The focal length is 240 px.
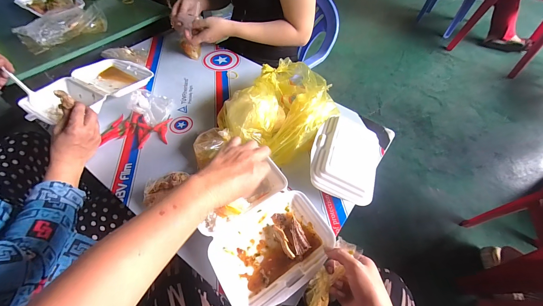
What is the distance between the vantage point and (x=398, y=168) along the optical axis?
1242 mm

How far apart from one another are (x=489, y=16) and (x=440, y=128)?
1.286 meters

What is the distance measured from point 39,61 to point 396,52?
2.130 meters

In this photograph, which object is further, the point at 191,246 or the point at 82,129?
the point at 82,129

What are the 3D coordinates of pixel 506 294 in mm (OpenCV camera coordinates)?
(855, 514, 885)

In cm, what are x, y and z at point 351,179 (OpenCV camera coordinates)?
(14.4, 4.7, 43.7)

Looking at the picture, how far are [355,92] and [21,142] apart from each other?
1.599m

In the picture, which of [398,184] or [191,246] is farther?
[398,184]

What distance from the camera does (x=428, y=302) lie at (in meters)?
0.916

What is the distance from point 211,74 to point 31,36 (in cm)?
47.8

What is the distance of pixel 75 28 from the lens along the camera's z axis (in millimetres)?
691

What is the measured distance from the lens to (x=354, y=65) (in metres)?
1.812

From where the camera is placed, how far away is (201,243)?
15.34 inches

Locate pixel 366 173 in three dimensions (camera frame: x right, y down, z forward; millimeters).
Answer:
(182, 39, 465)

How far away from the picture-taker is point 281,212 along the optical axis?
0.436 meters

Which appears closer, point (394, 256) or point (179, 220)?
point (179, 220)

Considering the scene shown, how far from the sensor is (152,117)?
0.565m

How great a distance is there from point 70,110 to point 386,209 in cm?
113.9

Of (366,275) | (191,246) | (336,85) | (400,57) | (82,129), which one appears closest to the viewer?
(366,275)

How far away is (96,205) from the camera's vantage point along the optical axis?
53.2cm

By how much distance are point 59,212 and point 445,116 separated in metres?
1.830

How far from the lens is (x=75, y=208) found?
17.14 inches

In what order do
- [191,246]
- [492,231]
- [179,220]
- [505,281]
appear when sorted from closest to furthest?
[179,220] < [191,246] < [505,281] < [492,231]
